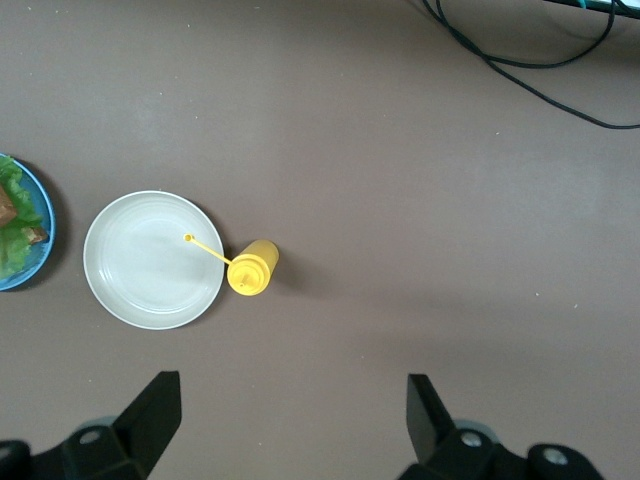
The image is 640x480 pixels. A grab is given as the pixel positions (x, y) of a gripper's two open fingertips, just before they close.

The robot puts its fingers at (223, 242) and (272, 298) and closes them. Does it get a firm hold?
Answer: Yes

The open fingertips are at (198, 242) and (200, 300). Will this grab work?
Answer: No

